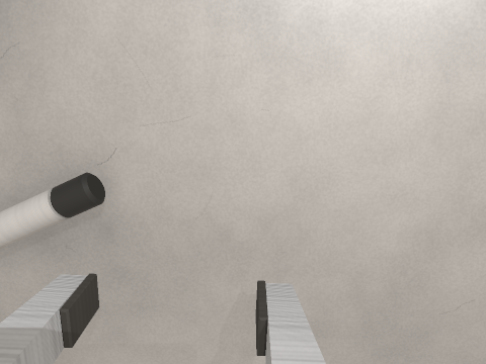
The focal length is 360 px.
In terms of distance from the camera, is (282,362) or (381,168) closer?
(282,362)

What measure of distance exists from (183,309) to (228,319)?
0.01m

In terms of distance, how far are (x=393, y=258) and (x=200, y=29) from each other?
89 mm

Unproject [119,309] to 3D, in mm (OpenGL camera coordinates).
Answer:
(-41, -42, -122)

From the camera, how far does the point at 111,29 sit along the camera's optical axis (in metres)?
0.10

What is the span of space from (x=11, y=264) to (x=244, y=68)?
3.81 inches

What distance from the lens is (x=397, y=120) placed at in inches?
4.02

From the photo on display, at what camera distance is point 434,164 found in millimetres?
105

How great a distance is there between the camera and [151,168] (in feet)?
0.35

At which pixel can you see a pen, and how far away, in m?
[12,225], 0.104 m

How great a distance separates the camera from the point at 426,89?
10.0 centimetres

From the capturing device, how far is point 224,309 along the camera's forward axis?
12.0 cm

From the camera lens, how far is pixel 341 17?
9.5 centimetres

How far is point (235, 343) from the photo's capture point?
12.4 centimetres

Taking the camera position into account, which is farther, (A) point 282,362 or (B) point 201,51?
(B) point 201,51

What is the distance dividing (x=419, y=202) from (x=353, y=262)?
0.089 feet

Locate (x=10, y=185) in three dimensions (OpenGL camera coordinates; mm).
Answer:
(-71, -1, -111)
